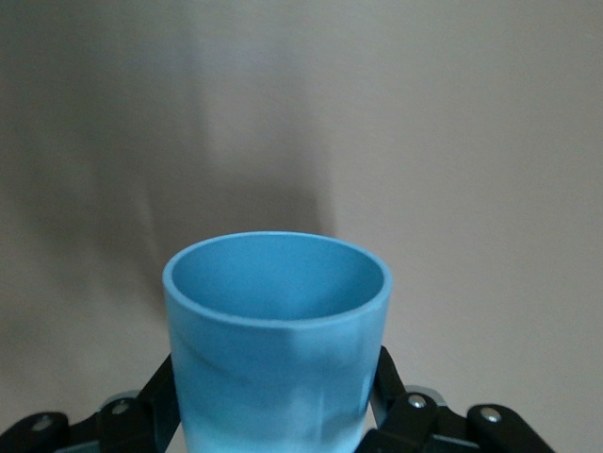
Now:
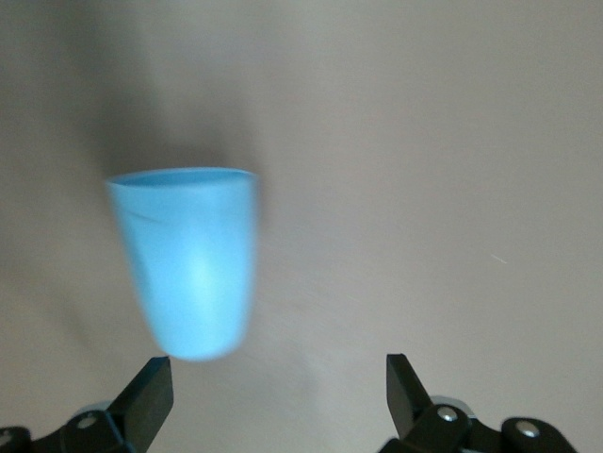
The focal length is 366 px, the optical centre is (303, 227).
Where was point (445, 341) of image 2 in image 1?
out of view
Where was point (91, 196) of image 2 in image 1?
[137, 259]
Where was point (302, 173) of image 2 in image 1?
[418, 257]
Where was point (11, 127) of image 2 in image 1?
[46, 154]
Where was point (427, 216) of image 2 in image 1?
[561, 328]
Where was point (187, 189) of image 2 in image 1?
moved
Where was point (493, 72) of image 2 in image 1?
out of view
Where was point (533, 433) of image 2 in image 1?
on the gripper
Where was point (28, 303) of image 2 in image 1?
[23, 397]
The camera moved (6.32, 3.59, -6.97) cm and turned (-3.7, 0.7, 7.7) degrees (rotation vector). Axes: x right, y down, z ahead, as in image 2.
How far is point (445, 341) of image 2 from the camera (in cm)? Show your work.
Match in image 1: out of view, so can't triangulate
Depth: about 32.0 cm
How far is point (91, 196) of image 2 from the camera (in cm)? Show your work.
Match in image 1: (137, 259)
Lens distortion: small
Without the rotation = (137, 259) rotated by (3.7, -0.7, -7.7) degrees = (137, 258)
Disparity in y = 258 - 196 = 62 px
Pixels from centre = 258 - 227 = 31 px
Depth = (focal length * move down - pixels from centre * move ahead) / disparity = (366 * 3.59 - 31 * (-6.97)) / 62 = (1313.94 - (-216.07)) / 62 = 1530.01 / 62 = 24.7 cm
